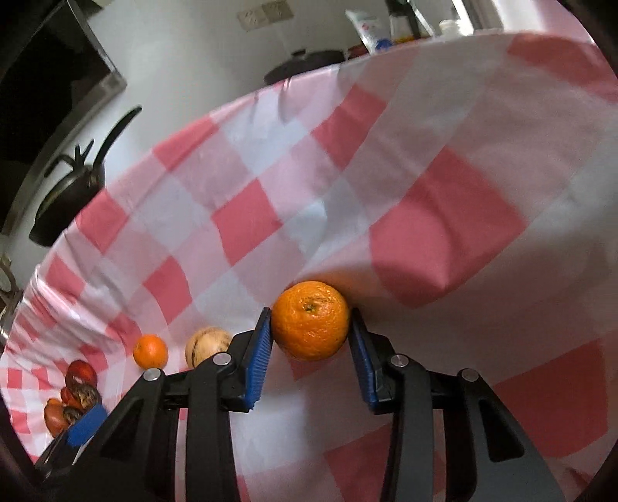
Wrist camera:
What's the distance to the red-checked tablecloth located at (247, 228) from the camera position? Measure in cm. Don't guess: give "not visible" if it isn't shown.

18.7 centimeters

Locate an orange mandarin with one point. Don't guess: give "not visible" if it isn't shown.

(311, 319)

